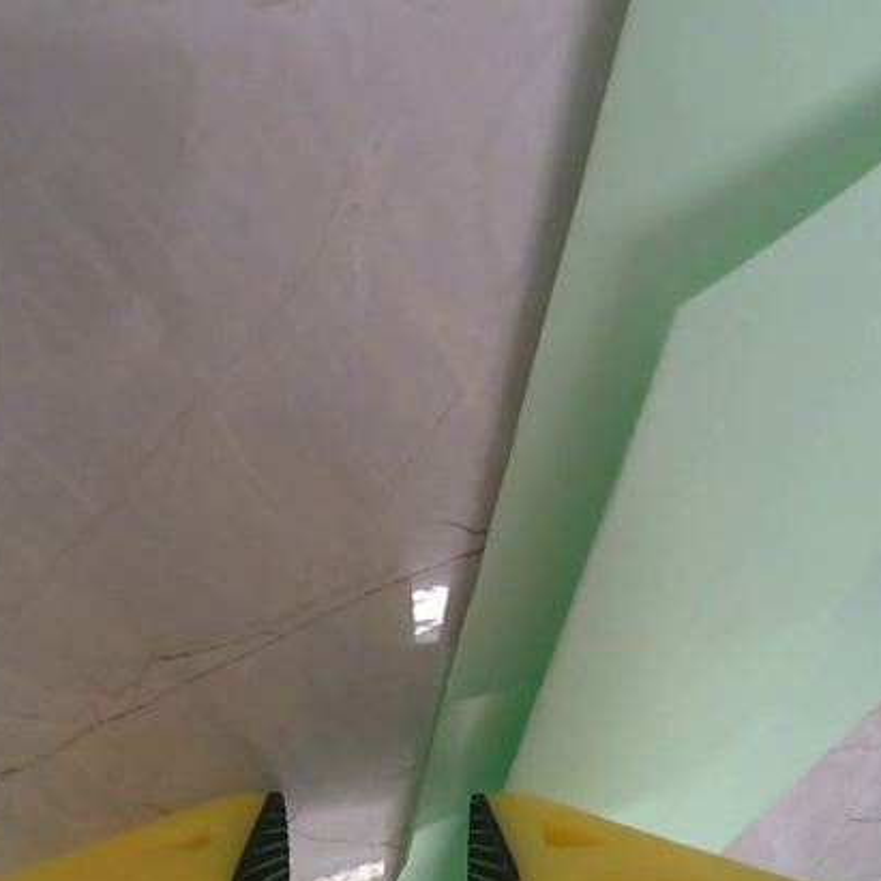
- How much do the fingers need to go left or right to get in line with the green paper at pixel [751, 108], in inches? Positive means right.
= 1.5
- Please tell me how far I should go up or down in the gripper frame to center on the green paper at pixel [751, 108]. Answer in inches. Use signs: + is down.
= -2.9
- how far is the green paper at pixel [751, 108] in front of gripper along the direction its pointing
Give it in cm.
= 2.4
